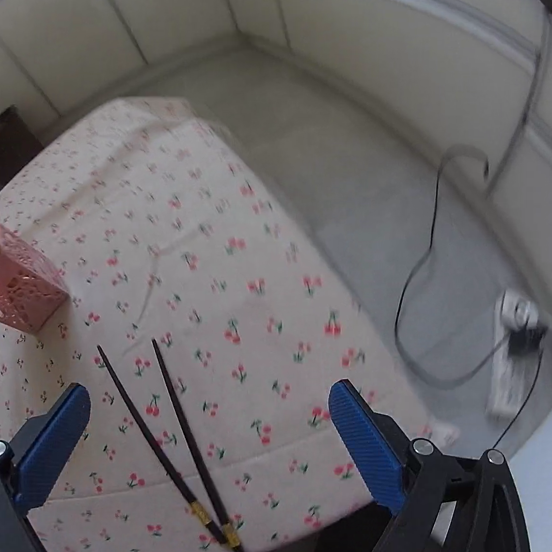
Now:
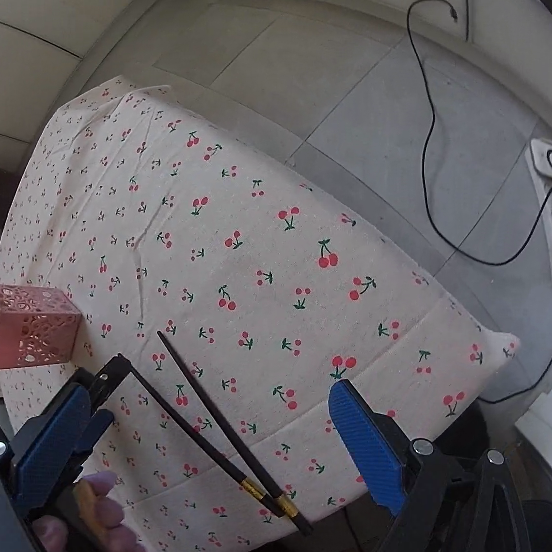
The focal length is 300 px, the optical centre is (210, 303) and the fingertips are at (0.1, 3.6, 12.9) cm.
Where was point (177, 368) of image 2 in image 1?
[161, 379]
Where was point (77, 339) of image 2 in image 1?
[52, 317]
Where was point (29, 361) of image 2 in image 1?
out of view
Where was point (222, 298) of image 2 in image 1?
[229, 331]
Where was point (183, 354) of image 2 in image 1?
[171, 368]
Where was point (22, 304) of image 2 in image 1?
[20, 256]
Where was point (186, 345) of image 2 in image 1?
[178, 360]
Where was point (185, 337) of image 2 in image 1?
[179, 353]
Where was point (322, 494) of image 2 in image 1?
[269, 528]
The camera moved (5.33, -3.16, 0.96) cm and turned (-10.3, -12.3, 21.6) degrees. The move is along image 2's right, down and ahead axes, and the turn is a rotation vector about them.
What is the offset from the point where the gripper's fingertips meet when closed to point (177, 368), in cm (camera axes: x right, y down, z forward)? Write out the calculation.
Same point in image 1: (161, 379)
Lens distortion: small
With the camera's turn undone = (161, 379) rotated by (10.3, 12.3, -21.6) degrees = (245, 325)
Shift in x = 245 − 177 = 68 px
Pixels from centre = 245 − 210 = 35 px
Depth = (focal length × move right − pixels from centre × move ahead) ÷ shift = (300 × 5.33 − 35 × 0.96) ÷ 68 = (1599 − 33.6) ÷ 68 = 1565.4 ÷ 68 = 23.0 cm
Right of the camera = (x − centre x) × depth ÷ focal length = (177 − 210) × 23.0 ÷ 300 = -2.5 cm
Down from the camera = (y − centre y) × depth ÷ focal length = (368 − 303) × 23.0 ÷ 300 = 5.0 cm
From the fingertips = (right, down, depth) − fingertips = (-2.5, 5.0, 23.0) − (0.1, 3.6, 12.9) = (-2.6, 1.4, 10.1) cm
Would closing now pinch that exact spot? no
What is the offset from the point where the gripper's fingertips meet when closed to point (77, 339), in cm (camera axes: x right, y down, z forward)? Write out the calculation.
Same point in image 1: (52, 317)
Lens distortion: large, but it mostly cancels out here
With the camera's turn undone = (52, 317) rotated by (10.3, 12.3, -21.6) degrees = (131, 306)
Shift in x = 131 − 77 = 54 px
Pixels from centre = 131 − 210 = -79 px
Depth = (focal length × move right − pixels from centre × move ahead) ÷ shift = (300 × 5.33 − (-79) × 0.96) ÷ 54 = (1599 − (-75.84)) ÷ 54 = 1674.84 ÷ 54 = 31.0 cm
Right of the camera ≈ -14.9 cm
Down from the camera ≈ 4.1 cm
From the fingertips = (right, down, depth) − fingertips = (-14.9, 4.1, 31.0) − (0.1, 3.6, 12.9) = (-15.0, 0.5, 18.1) cm
Would closing now pinch that exact spot? no
